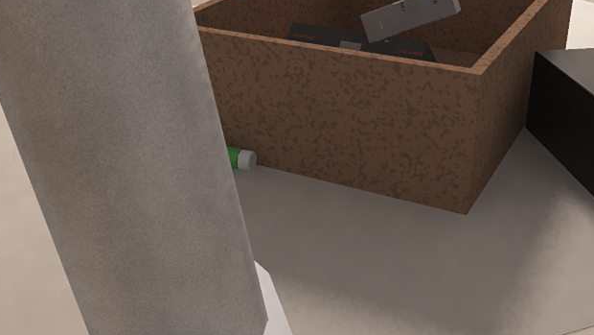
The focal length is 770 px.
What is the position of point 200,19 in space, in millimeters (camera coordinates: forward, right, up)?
(744, -93, 143)

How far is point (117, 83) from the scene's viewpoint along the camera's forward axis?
20.5 centimetres

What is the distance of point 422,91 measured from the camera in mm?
602

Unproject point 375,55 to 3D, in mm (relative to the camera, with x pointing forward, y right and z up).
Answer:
(616, 62, 89)

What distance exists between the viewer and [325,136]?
0.662 metres

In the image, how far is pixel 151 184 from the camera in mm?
221

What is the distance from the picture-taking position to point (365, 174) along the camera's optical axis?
0.658 meters

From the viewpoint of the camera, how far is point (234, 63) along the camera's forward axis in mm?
676

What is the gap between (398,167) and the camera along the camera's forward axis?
2.102 feet

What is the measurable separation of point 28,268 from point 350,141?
0.899 feet

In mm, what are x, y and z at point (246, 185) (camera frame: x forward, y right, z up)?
(675, -44, -16)

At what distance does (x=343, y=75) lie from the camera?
2.064ft

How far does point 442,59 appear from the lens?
37.77 inches

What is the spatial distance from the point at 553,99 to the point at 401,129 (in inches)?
7.00
